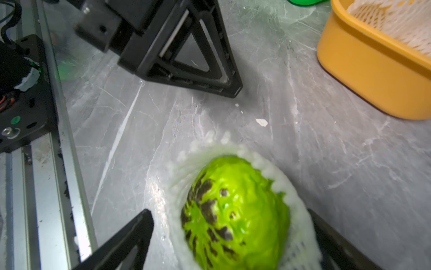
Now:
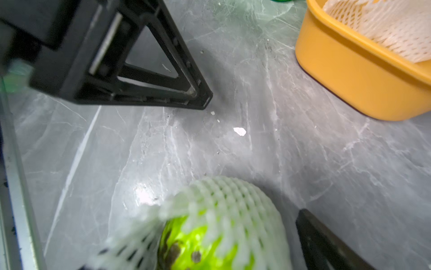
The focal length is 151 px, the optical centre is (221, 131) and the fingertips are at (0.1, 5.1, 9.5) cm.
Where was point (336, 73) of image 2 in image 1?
[357, 72]
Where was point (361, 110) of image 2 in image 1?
[382, 109]
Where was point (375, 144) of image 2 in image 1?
[395, 141]
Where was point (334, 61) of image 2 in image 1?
[356, 60]
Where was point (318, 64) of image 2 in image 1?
[340, 63]
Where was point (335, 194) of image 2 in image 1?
[353, 185]
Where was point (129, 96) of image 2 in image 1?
[180, 79]
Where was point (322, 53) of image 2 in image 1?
[344, 52]
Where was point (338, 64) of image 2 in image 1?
[360, 62]
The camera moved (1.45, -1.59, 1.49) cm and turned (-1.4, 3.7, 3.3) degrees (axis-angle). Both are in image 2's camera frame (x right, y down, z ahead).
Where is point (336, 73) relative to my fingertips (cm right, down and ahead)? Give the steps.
Match in image 1: (357, 72)
Lens distortion: small
Without the rotation = (357, 72) rotated by (1.4, -3.7, -3.3) degrees = (338, 64)
Shift in y = 64 - 73 = -9 px, too small to triangulate
Depth by eye ≈ 14.8 cm
Right of the camera ≈ 11.2 cm
Down from the camera ≈ -5.3 cm
Offset = (right, down, depth) - fingertips = (11.2, -5.3, 14.8) - (0.1, 5.1, 9.5) = (11.1, -10.4, 5.3) cm
Between the fingers? no
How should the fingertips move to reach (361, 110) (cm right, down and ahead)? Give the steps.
Match in image 1: (382, 109)
Lens distortion: small
Without the rotation = (382, 109) rotated by (1.4, -3.7, -3.3) degrees = (362, 98)
Shift in y = 98 - 110 = -12 px
Pixels from centre = 98 - 131 = -33 px
Depth = (focal length * move down - pixels from centre * move ahead) / shift = (151 * (-1.59) - (-33) * 1.49) / (-12) = (-240.09 - (-49.17)) / (-12) = -190.92 / (-12) = 15.9 cm
Right of the camera ≈ 14.7 cm
Down from the camera ≈ -2.0 cm
Offset = (right, down, depth) - fingertips = (14.7, -2.0, 15.9) - (0.1, 5.1, 9.5) = (14.6, -7.1, 6.4) cm
Between the fingers? no
